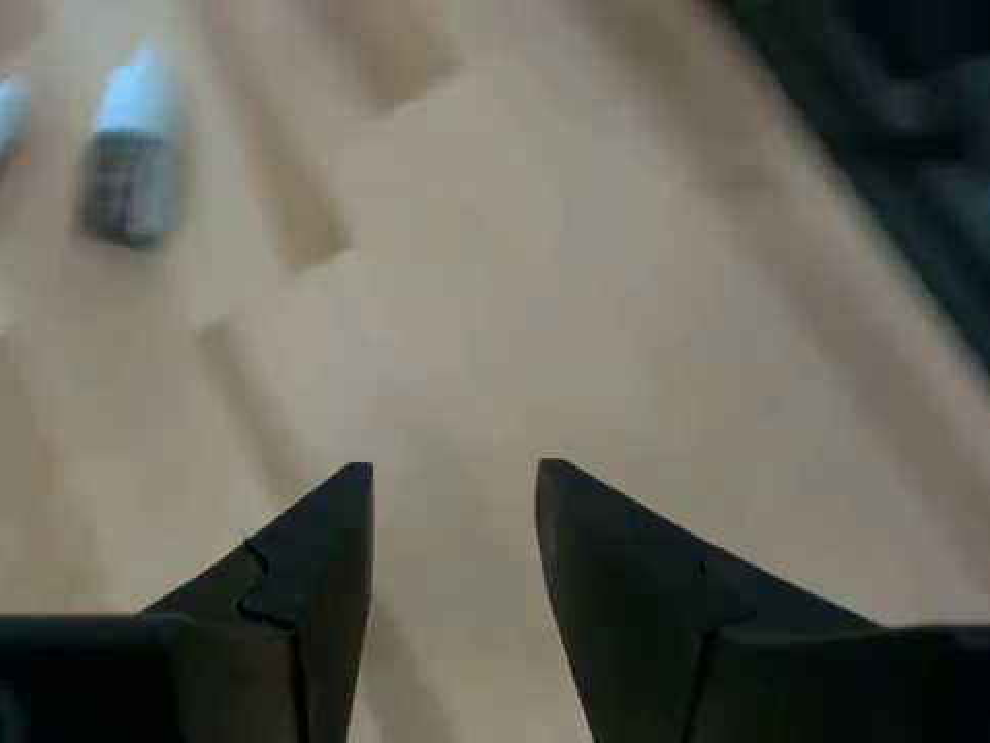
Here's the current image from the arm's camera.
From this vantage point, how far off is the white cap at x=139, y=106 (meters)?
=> Approximately 0.155 m
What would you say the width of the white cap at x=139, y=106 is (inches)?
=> Approximately 0.6 in
